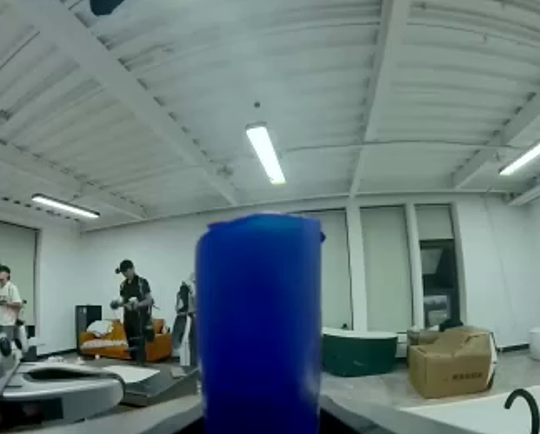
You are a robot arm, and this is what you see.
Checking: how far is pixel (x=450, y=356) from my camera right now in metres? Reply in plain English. Relative to the camera, pixel (x=450, y=356) sits at a depth of 1.93 meters.
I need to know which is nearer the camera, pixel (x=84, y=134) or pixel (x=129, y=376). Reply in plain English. Comparing pixel (x=84, y=134) and pixel (x=129, y=376), the smaller distance from the camera belongs to pixel (x=129, y=376).
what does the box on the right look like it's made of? brown cardboard
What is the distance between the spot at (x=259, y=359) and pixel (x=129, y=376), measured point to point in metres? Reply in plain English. The 3D distance between the spot at (x=259, y=359) and pixel (x=129, y=376) comes to 1.52 meters.
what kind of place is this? it's a large indoor room with white walls and a white ribbed ceiling, like a workshop or studio.
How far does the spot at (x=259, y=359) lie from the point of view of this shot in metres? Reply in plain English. The distance between the lens and the spot at (x=259, y=359) is 0.06 meters.
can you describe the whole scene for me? a blue, roughly cylindrical object stands upright right in front of the camera, in a big white room with long ceiling lights. behind it on the left are a person in dark clothes and a cap, another person in a light top at the edge, and an orange couch. on the right there's a dark green tub-like object and a cardboard box near some tall windows.
